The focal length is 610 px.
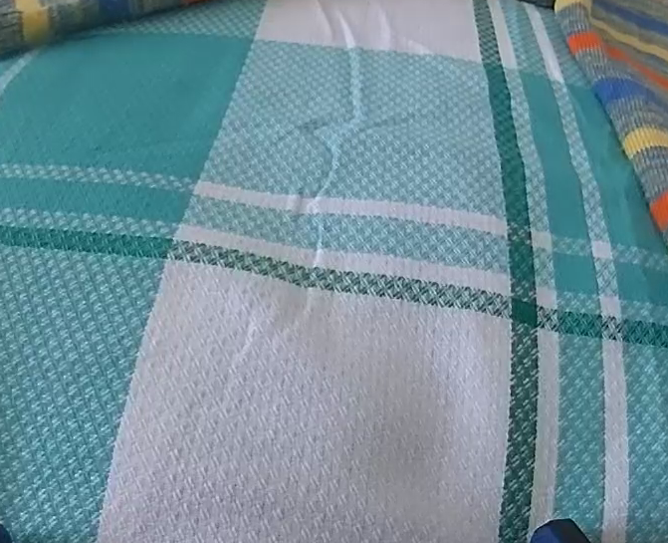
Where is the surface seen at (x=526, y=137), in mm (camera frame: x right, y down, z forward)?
(54, -38, 166)

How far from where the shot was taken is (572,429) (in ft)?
0.357

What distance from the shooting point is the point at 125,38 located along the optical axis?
0.188 m

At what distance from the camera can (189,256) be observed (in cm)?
12.9

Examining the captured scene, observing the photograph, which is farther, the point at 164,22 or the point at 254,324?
the point at 164,22

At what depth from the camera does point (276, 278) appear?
0.416 ft

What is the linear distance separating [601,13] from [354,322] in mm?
192

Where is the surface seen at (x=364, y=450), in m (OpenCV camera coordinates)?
(0.006, 0.031, 0.104)

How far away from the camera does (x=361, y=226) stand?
0.138 metres

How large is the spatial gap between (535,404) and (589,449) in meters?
0.014

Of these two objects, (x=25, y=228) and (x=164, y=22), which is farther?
(x=164, y=22)

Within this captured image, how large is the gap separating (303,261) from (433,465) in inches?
2.00

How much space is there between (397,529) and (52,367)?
72mm

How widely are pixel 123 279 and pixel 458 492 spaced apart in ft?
0.260

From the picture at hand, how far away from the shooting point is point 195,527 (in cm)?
9.3

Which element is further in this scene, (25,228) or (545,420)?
(25,228)

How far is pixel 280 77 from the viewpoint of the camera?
0.577 feet

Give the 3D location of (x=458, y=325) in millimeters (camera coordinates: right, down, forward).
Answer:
(25, 10, 122)

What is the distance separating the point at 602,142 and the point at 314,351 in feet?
0.371

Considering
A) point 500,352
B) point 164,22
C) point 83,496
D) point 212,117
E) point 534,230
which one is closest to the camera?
point 83,496

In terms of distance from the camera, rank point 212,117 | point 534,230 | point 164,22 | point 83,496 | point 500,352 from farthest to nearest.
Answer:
point 164,22 → point 212,117 → point 534,230 → point 500,352 → point 83,496

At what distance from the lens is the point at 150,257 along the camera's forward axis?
128mm

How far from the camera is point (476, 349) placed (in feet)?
0.390
